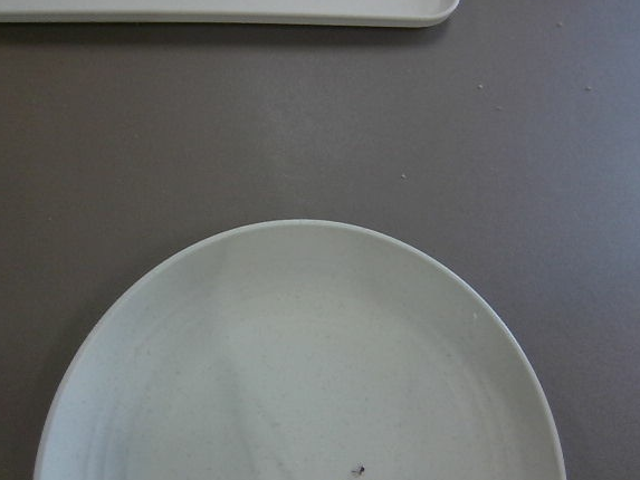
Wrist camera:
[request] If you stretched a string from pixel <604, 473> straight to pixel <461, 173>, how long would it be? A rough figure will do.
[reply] 16 centimeters
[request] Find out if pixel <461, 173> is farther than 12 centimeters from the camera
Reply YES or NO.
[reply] YES
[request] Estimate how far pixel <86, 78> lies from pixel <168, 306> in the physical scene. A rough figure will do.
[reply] 14 centimeters
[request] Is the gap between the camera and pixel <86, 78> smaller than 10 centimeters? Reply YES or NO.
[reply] NO
